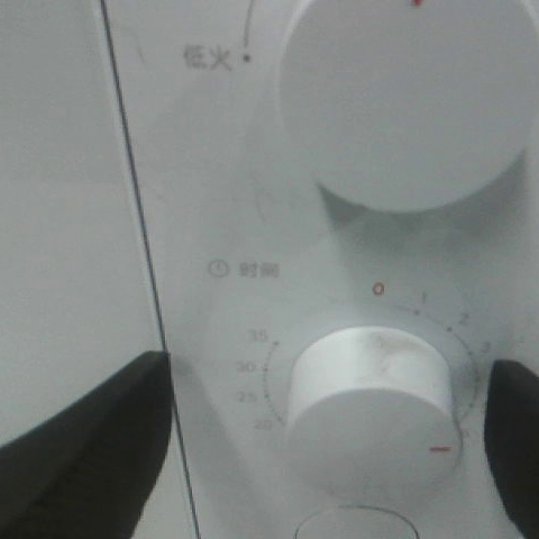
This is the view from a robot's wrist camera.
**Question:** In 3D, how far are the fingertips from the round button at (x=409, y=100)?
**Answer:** 6.9 cm

